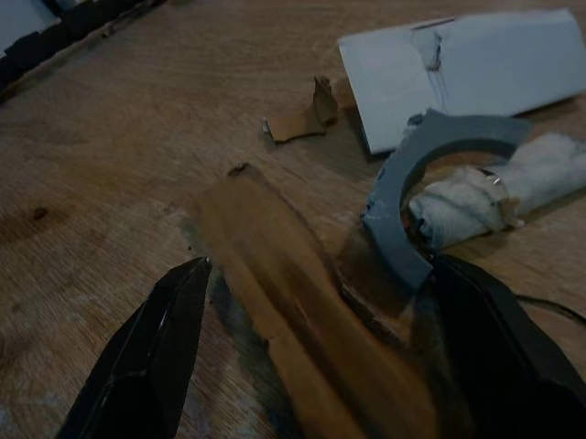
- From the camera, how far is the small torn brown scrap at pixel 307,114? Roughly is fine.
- 162 mm
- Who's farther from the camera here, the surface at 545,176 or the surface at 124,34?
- The surface at 124,34
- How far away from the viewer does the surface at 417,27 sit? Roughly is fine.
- 139 mm
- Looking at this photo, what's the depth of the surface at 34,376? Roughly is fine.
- 120 mm
